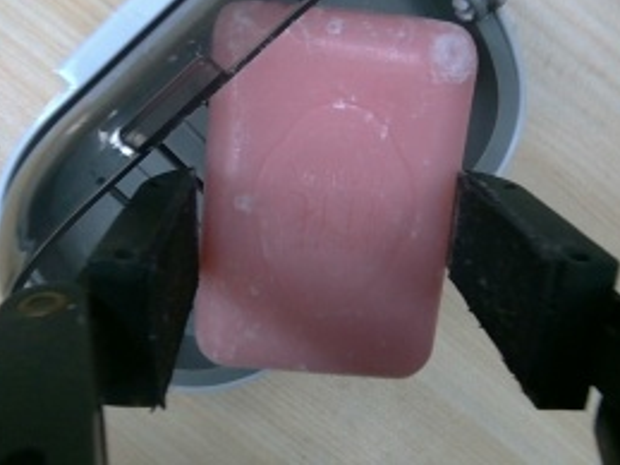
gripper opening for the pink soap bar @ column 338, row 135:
4.4cm
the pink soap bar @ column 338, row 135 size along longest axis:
6.5cm
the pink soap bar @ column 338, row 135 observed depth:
9.1cm
